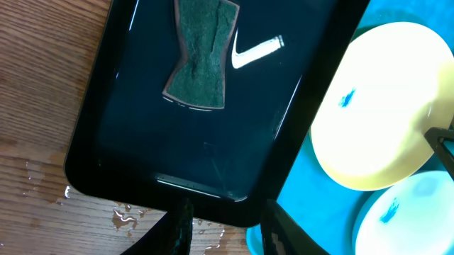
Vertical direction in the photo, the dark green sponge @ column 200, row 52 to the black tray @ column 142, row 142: down.
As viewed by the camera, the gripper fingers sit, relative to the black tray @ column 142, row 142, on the right.
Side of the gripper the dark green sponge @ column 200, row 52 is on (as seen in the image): left
